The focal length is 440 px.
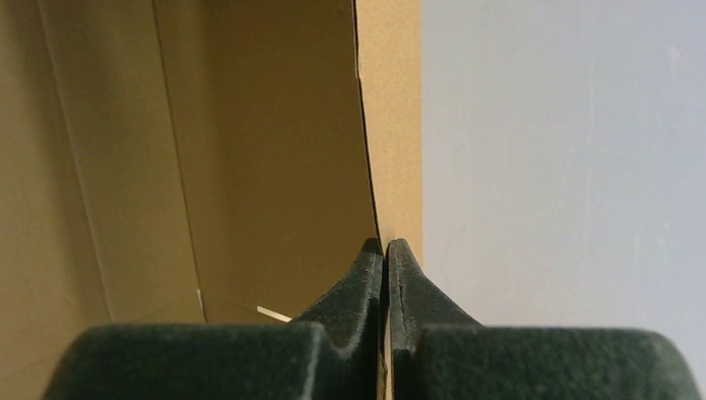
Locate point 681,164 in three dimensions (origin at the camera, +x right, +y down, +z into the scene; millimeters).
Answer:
(308, -33, 383)

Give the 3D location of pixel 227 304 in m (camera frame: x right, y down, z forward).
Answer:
(-0.075, 0.063, 0.270)

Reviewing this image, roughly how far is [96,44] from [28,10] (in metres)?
0.030

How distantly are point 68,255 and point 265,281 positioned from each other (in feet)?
0.334

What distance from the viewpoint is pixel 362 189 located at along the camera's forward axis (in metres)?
0.186

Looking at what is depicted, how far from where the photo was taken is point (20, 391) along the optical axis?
0.225 m

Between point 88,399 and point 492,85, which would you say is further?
point 492,85

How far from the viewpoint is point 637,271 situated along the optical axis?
416mm

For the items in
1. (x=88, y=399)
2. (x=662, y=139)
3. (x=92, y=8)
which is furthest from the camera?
(x=662, y=139)

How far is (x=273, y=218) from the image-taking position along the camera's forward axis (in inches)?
8.88

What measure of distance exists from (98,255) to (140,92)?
94 millimetres

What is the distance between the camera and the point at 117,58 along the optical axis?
9.86 inches

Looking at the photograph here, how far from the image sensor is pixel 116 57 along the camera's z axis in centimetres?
25.0

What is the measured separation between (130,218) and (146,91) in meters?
0.074

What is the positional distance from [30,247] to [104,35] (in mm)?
115

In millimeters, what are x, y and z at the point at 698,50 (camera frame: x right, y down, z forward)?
(309, -134, 364)

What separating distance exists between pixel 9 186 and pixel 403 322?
0.220 m

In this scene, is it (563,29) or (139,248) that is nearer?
(139,248)

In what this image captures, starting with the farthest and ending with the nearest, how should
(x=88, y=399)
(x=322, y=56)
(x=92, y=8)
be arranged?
(x=92, y=8) > (x=322, y=56) > (x=88, y=399)

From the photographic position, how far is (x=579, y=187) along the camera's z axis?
17.01 inches

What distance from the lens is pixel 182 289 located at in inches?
11.16

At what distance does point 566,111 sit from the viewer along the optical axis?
42.8 centimetres

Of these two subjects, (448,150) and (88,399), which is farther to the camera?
(448,150)
